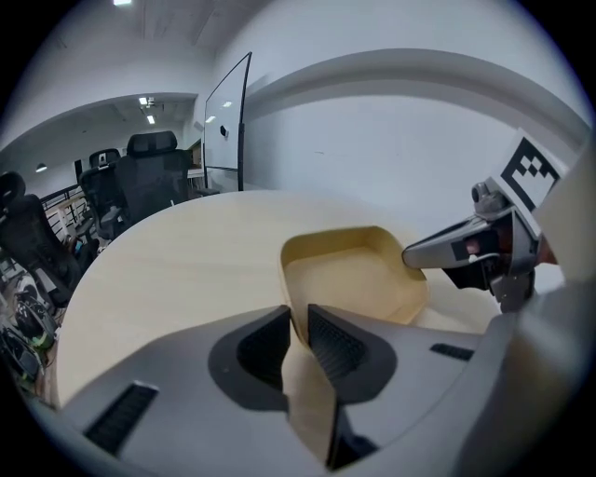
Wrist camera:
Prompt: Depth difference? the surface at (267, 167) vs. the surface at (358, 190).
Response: 48.0 cm

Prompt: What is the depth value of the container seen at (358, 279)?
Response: 16.0 cm

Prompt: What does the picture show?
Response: A fisheye view of a gripper at the edge of a yellowish tray on a pale round table, with another gripper on the right and office chairs and a whiteboard in the background.

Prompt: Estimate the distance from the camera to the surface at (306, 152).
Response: 86.2 cm

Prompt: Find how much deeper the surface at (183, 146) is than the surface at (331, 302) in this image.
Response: 377.7 cm

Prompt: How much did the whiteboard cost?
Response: The photo can't show what the whiteboard cost, so I can't tell.

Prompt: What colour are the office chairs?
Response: The office chairs are black.

